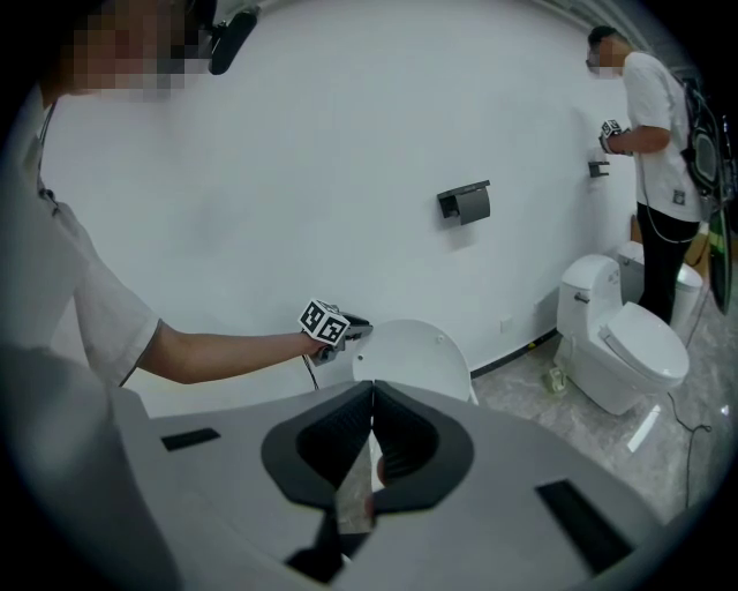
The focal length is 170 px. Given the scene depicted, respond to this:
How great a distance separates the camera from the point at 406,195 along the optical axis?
59.5 centimetres

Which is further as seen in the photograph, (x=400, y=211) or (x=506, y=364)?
(x=506, y=364)

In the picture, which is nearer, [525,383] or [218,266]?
[218,266]

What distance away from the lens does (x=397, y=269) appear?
2.319 ft

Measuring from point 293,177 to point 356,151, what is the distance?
0.256m

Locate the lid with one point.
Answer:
(415,359)

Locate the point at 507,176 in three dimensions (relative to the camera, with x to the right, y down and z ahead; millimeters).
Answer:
(582, -516, 540)

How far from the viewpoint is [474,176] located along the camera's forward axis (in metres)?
0.553

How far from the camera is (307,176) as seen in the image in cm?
55.7

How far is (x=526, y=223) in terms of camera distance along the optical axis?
61.5cm

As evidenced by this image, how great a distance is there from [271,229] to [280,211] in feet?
0.267

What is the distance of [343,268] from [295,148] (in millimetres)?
514

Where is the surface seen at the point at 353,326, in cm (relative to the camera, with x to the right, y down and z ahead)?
(-4.6, 7.5, 43.8)

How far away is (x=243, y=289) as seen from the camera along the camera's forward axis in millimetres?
728

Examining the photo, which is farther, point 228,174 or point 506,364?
point 506,364

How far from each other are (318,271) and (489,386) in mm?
1171

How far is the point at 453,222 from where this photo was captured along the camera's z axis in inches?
24.81

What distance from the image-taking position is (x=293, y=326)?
2.654 ft
